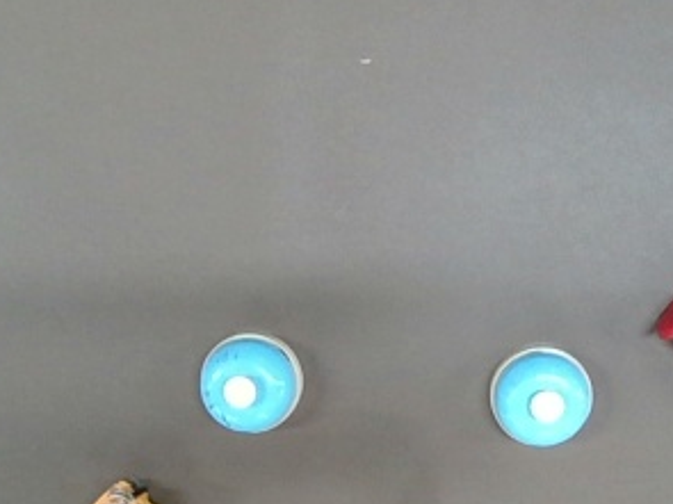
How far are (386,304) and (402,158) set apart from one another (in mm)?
92

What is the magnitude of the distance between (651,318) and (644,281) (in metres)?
0.024

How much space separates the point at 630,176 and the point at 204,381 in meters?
0.293

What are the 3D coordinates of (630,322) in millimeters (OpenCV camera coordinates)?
(187, 45, 546)

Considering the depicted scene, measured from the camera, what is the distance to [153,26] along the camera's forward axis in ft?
1.893

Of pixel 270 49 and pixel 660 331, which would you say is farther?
pixel 270 49

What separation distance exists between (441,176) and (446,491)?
0.203 metres

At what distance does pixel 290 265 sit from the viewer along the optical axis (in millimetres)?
571

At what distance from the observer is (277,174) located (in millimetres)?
571

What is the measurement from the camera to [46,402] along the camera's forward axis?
0.593 meters

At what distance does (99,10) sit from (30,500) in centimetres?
32.2

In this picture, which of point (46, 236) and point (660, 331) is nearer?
point (660, 331)

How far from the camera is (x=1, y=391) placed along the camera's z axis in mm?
596

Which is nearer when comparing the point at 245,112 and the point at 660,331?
the point at 660,331

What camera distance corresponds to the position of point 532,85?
55.0 centimetres

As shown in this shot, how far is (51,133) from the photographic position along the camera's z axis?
587mm

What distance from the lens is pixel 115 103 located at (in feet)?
1.909

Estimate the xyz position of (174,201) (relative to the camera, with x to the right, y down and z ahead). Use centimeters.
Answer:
(-10.2, -3.1, 57.9)

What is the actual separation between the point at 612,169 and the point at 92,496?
40.0 cm

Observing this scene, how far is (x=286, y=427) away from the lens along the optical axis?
22.62 inches

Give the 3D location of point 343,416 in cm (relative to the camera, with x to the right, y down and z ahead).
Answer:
(0.5, 10.7, 57.0)
